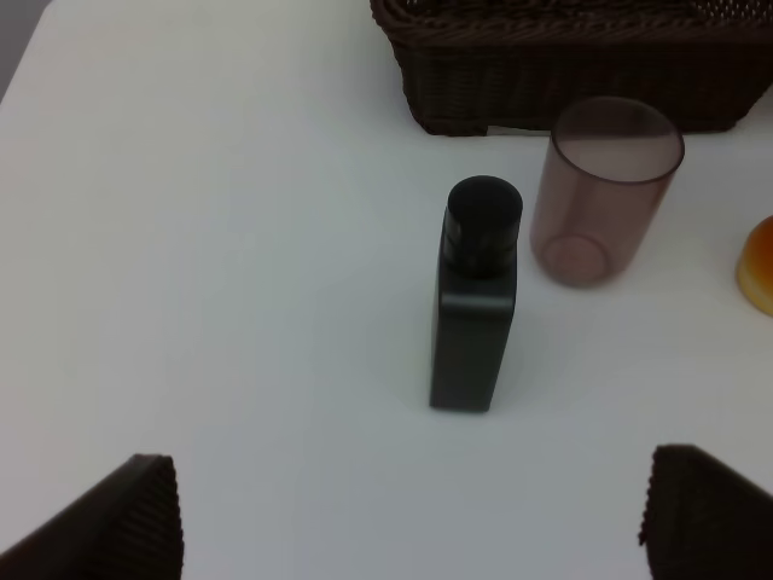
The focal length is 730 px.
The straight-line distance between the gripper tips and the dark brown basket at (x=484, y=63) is 14.4 inches.
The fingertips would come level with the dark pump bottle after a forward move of 7.3 inches.
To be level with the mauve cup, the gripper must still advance 11.6 inches.
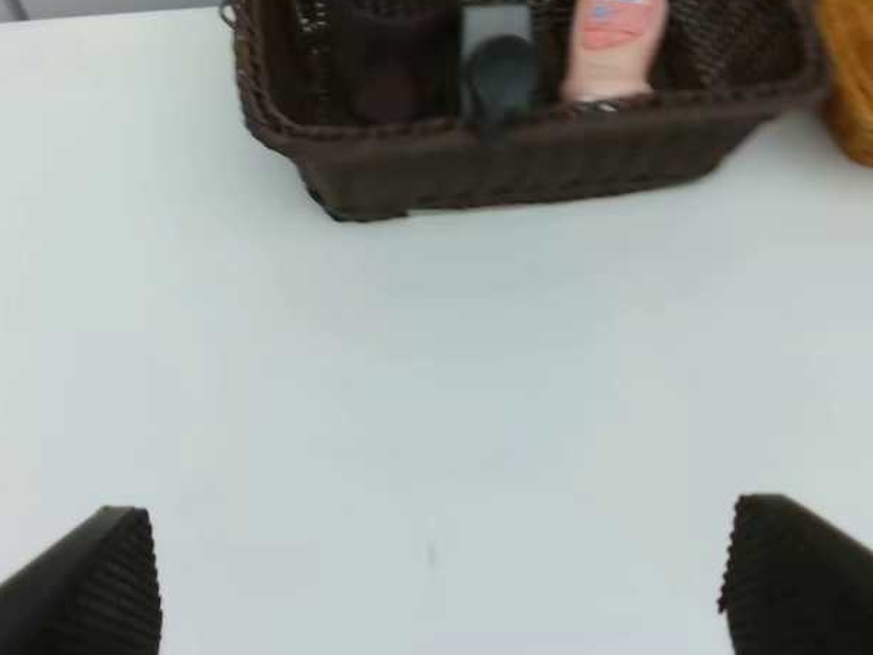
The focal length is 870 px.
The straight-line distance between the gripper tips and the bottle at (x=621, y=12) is 17.1 inches.
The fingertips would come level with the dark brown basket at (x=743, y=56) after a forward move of 15.6 inches.
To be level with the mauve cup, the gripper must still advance 14.2 inches.
